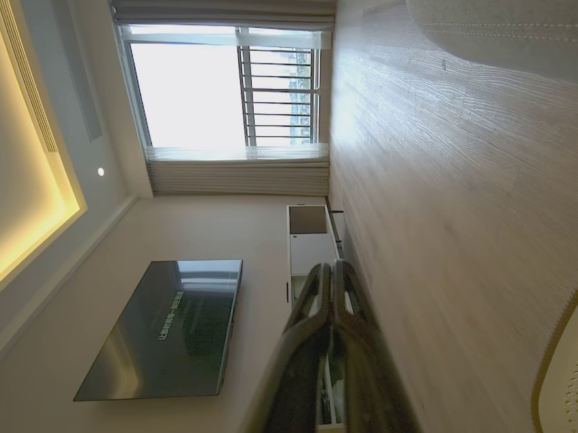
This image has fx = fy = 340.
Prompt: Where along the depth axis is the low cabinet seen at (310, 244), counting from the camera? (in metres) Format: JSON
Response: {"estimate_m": 2.29}

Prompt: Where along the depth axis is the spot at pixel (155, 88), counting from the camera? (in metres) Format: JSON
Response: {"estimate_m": 3.54}

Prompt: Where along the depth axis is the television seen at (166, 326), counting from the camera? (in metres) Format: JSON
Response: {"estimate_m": 2.12}

